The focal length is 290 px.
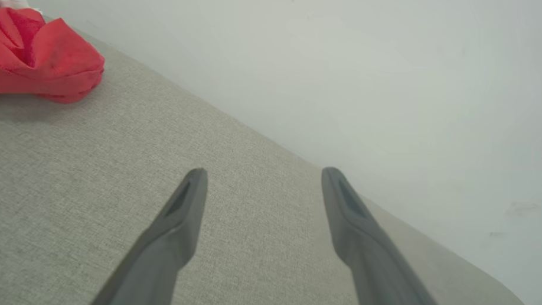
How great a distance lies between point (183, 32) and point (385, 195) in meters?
0.60

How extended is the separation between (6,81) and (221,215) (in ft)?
0.65

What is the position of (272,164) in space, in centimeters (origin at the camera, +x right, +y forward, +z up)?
(0.1, 40.8, -1.6)

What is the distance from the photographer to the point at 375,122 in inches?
25.16

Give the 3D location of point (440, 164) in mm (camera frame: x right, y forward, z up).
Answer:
(397, 672, -27)

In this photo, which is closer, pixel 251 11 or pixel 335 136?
pixel 251 11

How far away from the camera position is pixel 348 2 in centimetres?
53.4

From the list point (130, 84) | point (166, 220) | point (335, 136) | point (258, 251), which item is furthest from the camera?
point (335, 136)

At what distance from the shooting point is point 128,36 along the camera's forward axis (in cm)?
60.5

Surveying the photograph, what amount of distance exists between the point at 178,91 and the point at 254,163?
6.71 inches

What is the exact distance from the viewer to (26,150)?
0.22 metres

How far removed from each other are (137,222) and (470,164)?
72.2 centimetres

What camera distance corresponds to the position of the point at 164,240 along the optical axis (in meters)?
0.08

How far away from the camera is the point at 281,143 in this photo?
0.69m

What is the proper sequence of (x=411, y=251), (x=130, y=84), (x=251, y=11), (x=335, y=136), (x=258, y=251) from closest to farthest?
(x=258, y=251) → (x=130, y=84) → (x=411, y=251) → (x=251, y=11) → (x=335, y=136)

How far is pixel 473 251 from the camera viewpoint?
792mm

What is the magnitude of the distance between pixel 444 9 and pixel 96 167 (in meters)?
0.61

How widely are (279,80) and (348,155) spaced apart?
0.24 m

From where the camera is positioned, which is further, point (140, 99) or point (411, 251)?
point (411, 251)

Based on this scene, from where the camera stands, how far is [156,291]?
0.222 ft

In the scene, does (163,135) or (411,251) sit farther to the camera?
(411,251)

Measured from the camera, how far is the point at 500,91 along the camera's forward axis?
22.80 inches

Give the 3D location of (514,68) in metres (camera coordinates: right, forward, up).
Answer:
(0.484, 0.556, 0.167)
